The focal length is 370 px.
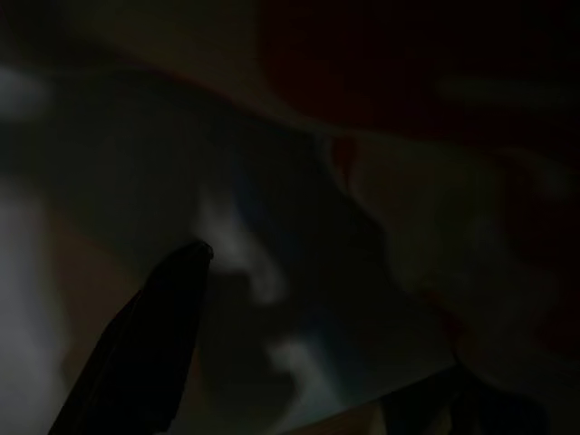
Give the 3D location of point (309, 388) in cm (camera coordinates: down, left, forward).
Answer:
(5.2, -0.5, 11.1)

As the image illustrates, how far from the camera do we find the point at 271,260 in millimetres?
105

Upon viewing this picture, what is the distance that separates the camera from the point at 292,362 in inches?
4.22

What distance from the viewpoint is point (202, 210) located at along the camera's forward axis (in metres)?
0.10

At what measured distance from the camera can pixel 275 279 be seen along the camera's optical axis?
105 mm

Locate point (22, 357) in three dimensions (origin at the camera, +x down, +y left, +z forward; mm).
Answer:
(39, 75, 102)

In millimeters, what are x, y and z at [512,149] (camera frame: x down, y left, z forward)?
(-13, -43, 72)

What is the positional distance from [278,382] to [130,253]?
0.06m

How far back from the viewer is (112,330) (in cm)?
7.6

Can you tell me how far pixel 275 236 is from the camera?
10.3 centimetres

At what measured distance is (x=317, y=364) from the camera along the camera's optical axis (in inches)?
4.22

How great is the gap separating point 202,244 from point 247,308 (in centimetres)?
2.3

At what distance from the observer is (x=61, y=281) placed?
98 mm

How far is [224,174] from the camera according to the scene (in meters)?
0.10

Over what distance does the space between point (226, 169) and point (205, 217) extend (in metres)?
0.01
